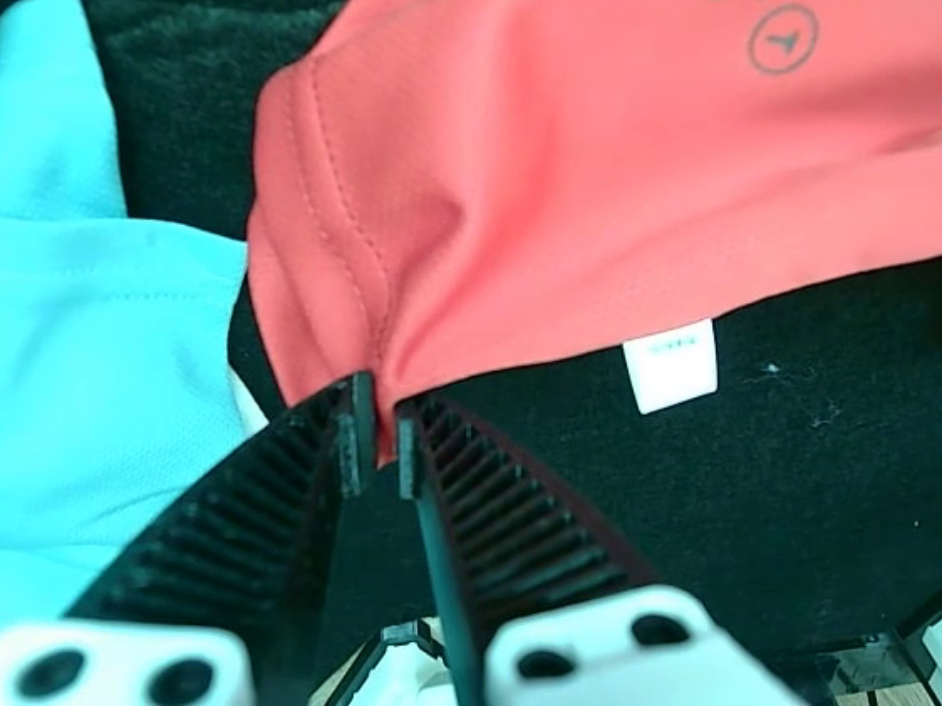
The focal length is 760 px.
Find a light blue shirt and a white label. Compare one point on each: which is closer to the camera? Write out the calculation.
Light blue shirt: pixel (47, 356), depth ≈ 17.1 cm
White label: pixel (671, 363), depth ≈ 20.5 cm
Depths: 17.1 < 20.5
Closer to the camera: light blue shirt
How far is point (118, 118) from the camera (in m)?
0.17
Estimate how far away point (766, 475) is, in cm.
22.2
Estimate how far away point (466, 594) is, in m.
0.09
